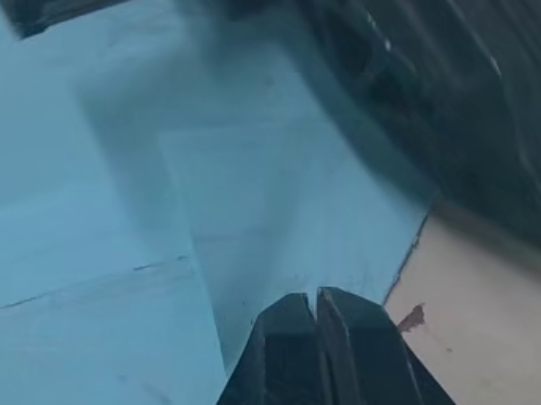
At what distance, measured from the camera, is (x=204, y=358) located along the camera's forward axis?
0.336 ft

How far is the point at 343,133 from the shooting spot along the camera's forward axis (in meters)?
0.128

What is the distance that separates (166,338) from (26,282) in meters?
0.028

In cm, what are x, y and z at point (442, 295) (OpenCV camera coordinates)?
(3.2, 1.7, 11.5)

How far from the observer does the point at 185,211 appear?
0.390 ft

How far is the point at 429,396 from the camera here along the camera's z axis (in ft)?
0.225

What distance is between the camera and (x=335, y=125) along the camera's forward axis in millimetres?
129

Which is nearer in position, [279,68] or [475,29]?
[475,29]

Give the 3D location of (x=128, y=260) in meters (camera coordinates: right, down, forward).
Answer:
(-0.026, 0.011, 0.114)

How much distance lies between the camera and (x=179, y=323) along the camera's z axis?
10.6 centimetres

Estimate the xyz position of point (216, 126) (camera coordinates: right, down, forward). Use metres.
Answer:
(-0.011, -0.016, 0.130)

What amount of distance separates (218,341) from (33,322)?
3.3 cm

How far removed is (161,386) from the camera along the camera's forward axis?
3.94 inches

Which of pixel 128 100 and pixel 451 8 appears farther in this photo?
pixel 128 100

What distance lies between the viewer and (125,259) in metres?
0.114

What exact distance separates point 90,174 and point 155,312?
1.34 inches

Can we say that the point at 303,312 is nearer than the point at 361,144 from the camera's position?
Yes

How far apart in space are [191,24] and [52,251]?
0.203ft

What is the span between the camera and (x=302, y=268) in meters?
0.113
